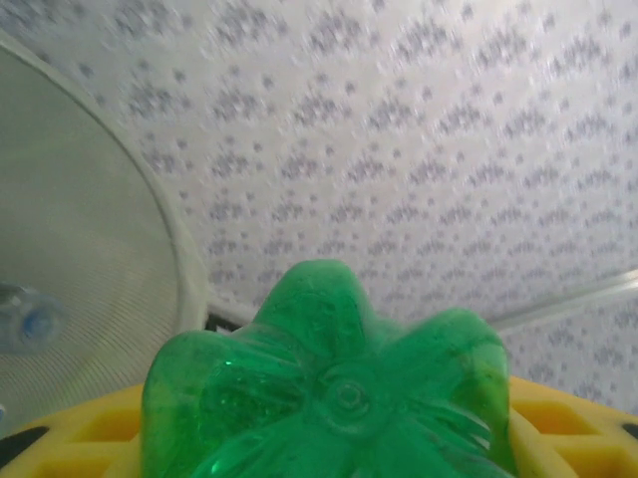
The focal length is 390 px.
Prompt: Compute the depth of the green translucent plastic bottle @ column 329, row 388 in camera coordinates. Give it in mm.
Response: The green translucent plastic bottle @ column 329, row 388 sits about 64 millimeters away.

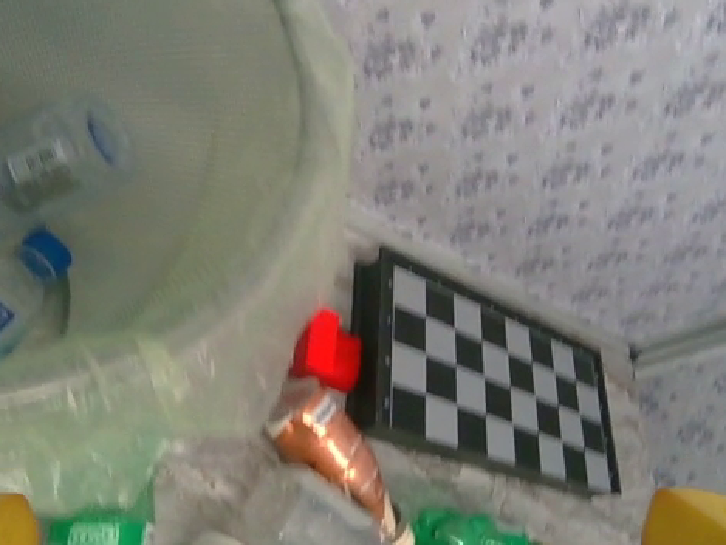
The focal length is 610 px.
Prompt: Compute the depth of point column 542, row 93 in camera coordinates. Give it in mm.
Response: Point column 542, row 93 sits about 537 millimeters away.

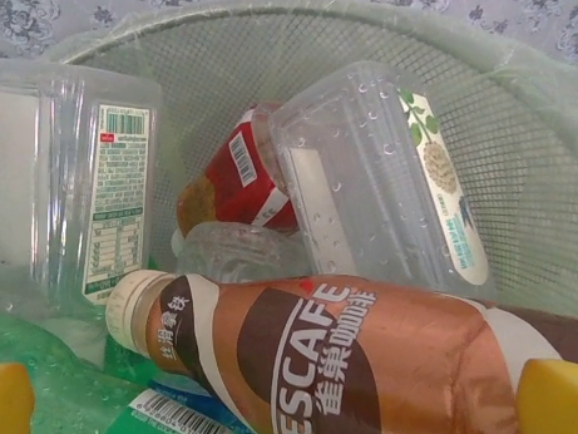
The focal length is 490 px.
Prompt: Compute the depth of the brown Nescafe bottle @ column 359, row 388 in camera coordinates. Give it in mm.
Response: The brown Nescafe bottle @ column 359, row 388 sits about 115 millimeters away.

